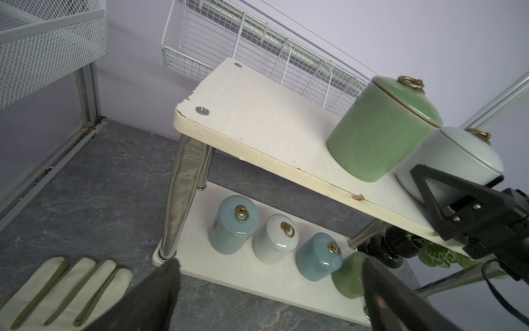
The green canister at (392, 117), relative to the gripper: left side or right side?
Right.
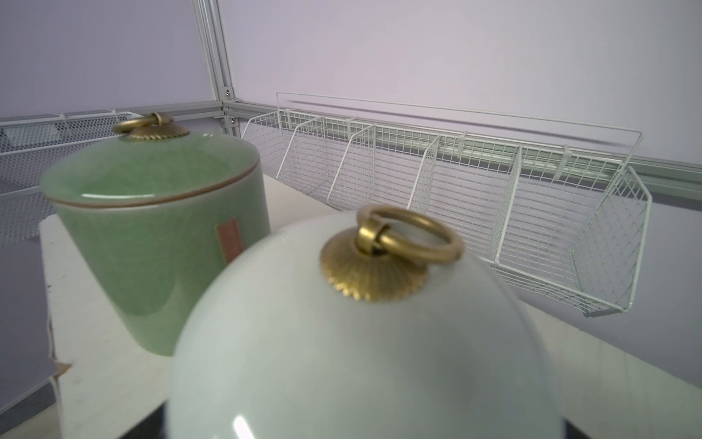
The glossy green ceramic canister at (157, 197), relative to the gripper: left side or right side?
Left.
